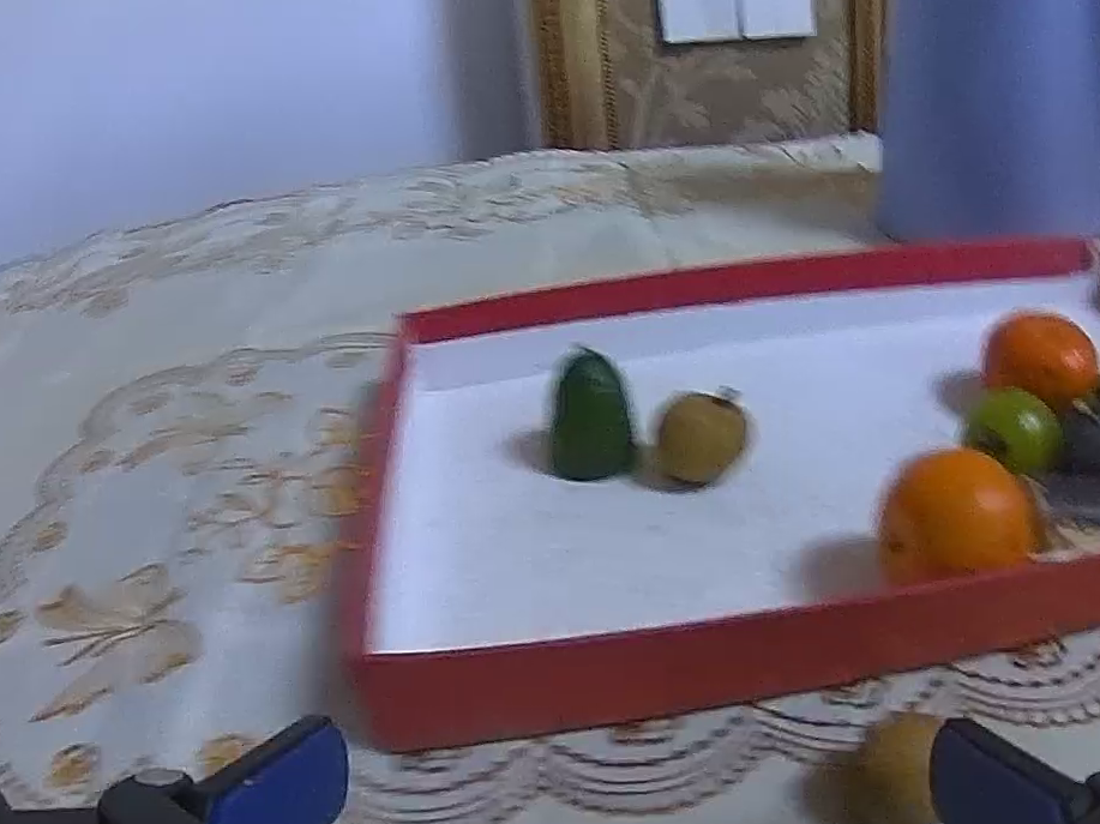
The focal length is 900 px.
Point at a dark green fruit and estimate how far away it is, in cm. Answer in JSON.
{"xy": [589, 433], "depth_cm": 28.1}
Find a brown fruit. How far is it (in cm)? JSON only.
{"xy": [702, 433], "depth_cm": 26.8}
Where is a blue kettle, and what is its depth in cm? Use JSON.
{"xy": [1015, 124], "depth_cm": 37.8}
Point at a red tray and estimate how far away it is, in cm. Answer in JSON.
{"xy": [488, 617], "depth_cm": 24.2}
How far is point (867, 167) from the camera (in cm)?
58.0
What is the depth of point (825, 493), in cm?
27.5
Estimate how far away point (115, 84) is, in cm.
75.7
